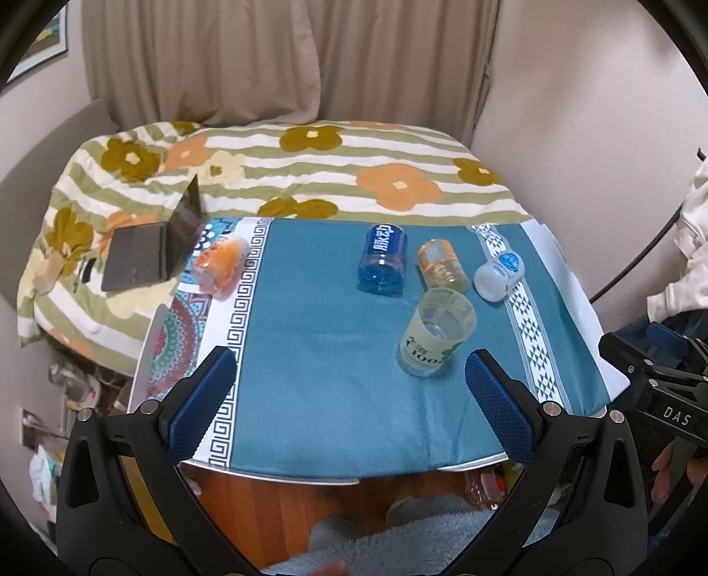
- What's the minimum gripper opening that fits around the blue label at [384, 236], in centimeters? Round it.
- 5 centimetres
